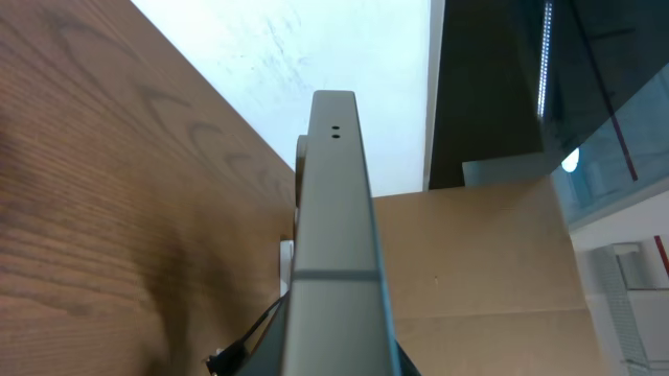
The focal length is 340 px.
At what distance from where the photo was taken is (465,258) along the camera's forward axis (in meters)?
1.060

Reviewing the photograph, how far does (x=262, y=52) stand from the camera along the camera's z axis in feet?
1.651

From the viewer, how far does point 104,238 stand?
0.331 metres

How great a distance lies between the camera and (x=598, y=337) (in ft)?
2.963

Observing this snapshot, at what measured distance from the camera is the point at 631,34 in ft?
1.850

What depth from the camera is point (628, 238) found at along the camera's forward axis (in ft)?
8.396

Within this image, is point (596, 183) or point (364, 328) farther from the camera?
point (596, 183)

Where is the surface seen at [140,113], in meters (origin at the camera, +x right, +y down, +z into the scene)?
(-0.233, -0.089, 0.399)

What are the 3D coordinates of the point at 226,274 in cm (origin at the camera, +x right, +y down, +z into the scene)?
(-17.9, 13.8, 54.7)

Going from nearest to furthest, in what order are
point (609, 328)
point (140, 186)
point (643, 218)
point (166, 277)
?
point (140, 186), point (166, 277), point (643, 218), point (609, 328)

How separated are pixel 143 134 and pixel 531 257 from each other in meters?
1.044

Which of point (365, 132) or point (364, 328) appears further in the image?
point (365, 132)

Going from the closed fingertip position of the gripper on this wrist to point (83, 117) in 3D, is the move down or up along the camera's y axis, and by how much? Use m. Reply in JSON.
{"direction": "up", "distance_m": 0.102}

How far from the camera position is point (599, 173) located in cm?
244.2

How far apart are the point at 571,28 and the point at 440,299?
0.790 m

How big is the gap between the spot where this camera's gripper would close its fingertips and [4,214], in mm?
293

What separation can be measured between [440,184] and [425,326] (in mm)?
451

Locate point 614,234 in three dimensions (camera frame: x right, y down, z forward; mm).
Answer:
(2053, 340, 2491)

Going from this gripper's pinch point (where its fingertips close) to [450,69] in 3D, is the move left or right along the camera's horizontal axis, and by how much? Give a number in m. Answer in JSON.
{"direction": "right", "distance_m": 0.203}

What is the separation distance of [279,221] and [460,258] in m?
0.601

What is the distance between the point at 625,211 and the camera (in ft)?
6.648

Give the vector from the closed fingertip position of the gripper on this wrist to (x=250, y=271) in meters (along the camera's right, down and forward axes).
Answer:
(-0.161, 0.120, 0.535)

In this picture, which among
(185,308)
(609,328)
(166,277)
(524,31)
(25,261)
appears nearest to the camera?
(25,261)

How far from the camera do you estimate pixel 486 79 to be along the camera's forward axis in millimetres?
635

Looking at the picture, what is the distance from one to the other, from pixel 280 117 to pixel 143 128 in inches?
12.30

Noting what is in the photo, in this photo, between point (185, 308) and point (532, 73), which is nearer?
point (185, 308)

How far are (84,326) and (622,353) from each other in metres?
3.883
